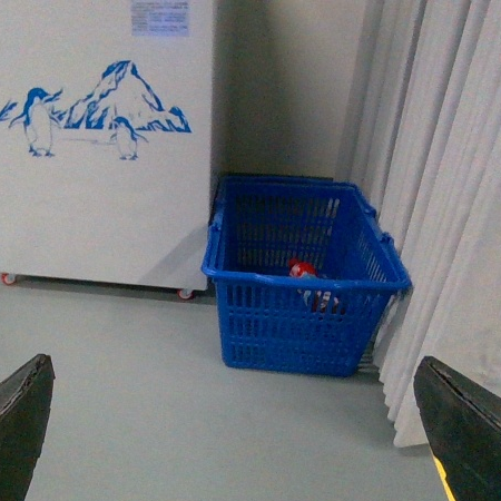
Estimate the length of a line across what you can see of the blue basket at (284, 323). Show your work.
Physical size ≈ 33.6 cm
Edge pixels: (202, 267), (410, 284)
Size in pixels = sqrt((410 - 202)^2 + (284 - 267)^2) = 209 px
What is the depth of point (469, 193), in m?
0.555
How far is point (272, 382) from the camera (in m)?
0.872
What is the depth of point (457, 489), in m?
0.087
